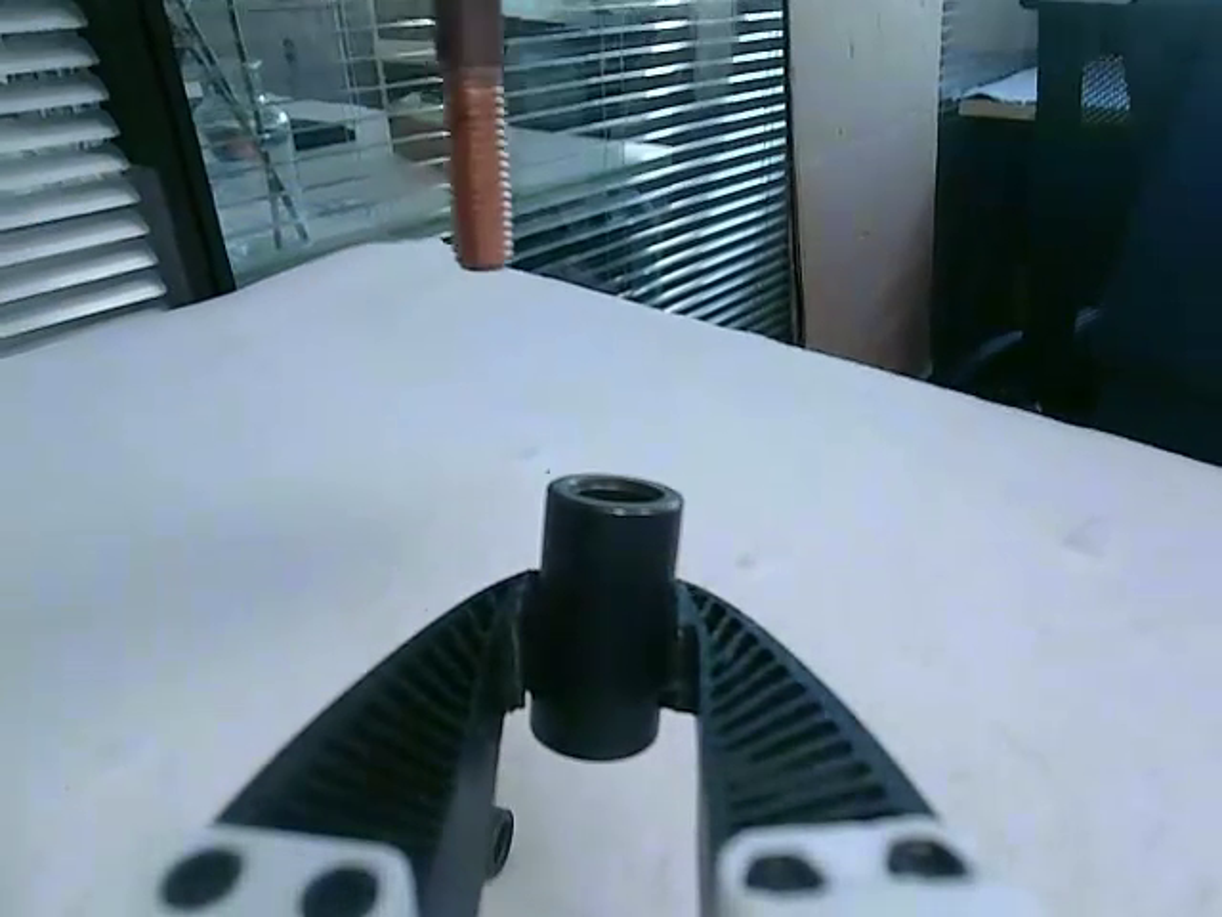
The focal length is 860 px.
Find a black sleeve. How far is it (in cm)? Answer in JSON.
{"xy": [608, 652], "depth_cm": 12.4}
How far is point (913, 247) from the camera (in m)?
1.644
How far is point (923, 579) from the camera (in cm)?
32.9
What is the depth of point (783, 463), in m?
0.404
